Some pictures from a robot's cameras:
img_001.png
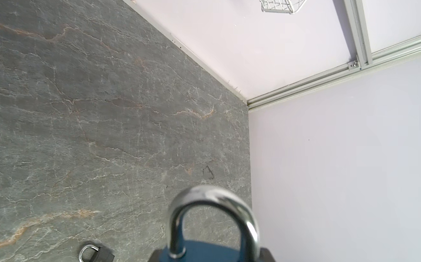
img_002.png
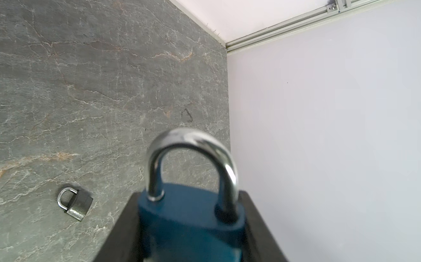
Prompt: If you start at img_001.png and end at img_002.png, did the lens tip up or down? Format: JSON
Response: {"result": "down"}

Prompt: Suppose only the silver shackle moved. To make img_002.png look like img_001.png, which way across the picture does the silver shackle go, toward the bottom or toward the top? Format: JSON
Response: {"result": "toward the bottom"}

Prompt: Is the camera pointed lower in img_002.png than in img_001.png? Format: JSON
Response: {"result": "yes"}

